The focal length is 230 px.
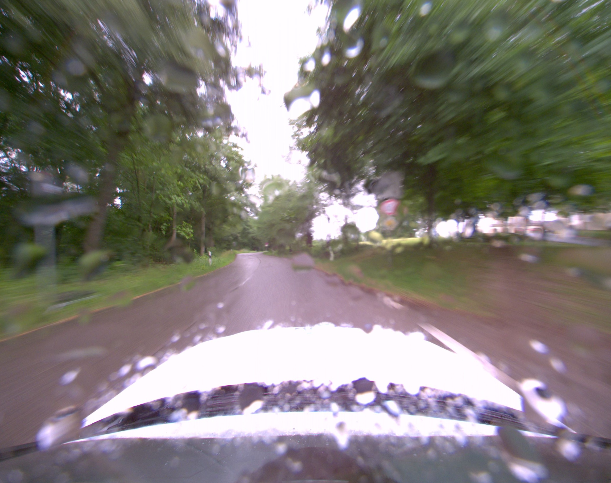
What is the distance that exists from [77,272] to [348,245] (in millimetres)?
15202

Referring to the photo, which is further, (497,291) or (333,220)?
(333,220)

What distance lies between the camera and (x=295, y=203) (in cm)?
1938

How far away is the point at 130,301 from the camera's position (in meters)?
6.55

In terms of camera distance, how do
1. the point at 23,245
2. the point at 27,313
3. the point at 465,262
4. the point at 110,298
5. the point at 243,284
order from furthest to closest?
the point at 23,245, the point at 243,284, the point at 465,262, the point at 110,298, the point at 27,313

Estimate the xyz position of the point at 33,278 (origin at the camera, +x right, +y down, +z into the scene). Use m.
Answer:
(-6.39, 0.87, 5.28)

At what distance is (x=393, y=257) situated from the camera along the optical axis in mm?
9196

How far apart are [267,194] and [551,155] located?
38.7 m

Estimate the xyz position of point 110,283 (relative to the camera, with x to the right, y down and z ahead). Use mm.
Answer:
(-5889, 1253, 6766)

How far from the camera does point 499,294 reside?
525 cm

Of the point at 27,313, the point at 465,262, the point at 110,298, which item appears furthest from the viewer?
the point at 465,262

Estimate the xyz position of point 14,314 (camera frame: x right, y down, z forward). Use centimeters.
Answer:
(-548, 137, 424)

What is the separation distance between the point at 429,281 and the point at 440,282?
0.31m

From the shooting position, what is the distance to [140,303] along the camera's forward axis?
599 centimetres

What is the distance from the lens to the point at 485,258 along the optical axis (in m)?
6.91

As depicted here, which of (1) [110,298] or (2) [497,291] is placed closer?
(2) [497,291]

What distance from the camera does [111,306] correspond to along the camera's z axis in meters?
5.66

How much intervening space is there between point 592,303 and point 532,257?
2243mm

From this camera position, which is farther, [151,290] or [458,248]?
[458,248]

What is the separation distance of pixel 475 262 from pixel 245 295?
6861 millimetres

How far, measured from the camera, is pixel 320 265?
13.5 metres

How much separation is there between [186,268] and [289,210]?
12.3 meters

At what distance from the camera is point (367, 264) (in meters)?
9.84
